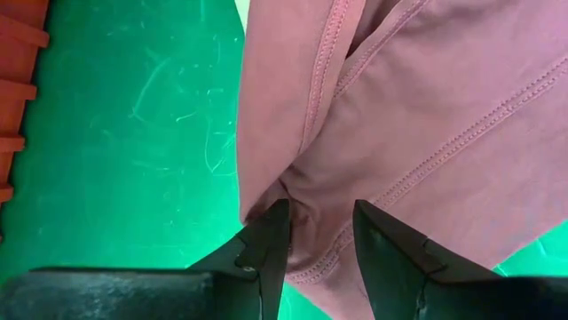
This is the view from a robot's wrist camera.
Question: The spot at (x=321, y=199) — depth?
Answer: It's 10.9 cm away.

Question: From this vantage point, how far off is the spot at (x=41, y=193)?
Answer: Roughly 16.9 cm from the viewpoint.

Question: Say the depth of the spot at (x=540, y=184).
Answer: The camera is 10.0 cm from the spot at (x=540, y=184).

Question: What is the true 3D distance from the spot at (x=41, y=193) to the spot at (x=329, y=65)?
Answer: 18.4 cm or so.

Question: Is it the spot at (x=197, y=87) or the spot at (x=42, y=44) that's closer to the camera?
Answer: The spot at (x=197, y=87), by the look of it.

